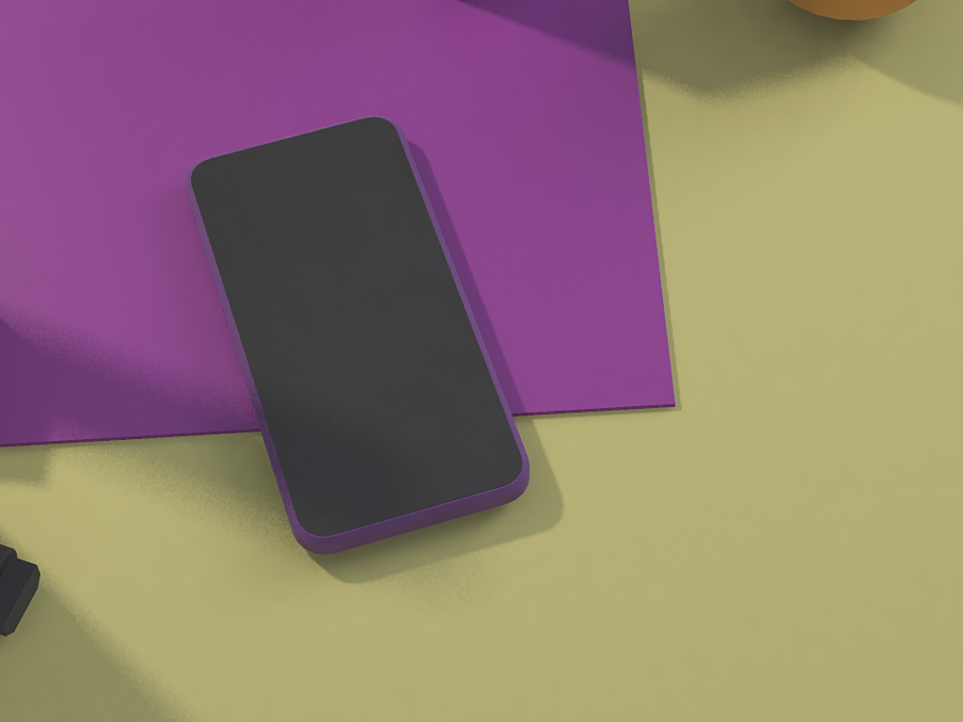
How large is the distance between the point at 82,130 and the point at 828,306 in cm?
23.5

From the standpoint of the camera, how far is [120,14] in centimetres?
78.4

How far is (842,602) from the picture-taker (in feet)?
2.17

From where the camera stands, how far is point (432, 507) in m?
0.67

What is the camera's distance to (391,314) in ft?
2.32

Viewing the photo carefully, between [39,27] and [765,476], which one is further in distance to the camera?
[39,27]

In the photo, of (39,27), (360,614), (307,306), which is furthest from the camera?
(39,27)

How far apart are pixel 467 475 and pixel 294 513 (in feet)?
0.16

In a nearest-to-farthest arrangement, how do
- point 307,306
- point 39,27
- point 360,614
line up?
point 360,614
point 307,306
point 39,27

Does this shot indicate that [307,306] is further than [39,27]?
No

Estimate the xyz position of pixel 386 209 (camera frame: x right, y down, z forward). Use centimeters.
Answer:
(-2.8, -4.5, 72.7)

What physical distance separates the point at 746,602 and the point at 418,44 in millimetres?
218

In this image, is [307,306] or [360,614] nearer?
[360,614]

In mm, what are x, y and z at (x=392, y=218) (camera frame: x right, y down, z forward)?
(-26, -42, 725)

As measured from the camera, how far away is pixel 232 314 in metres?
0.71

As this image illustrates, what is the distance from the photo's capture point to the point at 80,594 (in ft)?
2.20

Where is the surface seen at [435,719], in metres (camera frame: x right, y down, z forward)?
(-0.012, 0.094, 0.646)

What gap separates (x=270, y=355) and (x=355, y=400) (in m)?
0.03

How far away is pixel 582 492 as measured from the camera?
2.242 ft

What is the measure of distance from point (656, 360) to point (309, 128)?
135mm

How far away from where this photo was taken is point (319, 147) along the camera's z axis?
29.18 inches

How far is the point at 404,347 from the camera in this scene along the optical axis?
0.70m

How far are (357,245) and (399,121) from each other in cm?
5.5
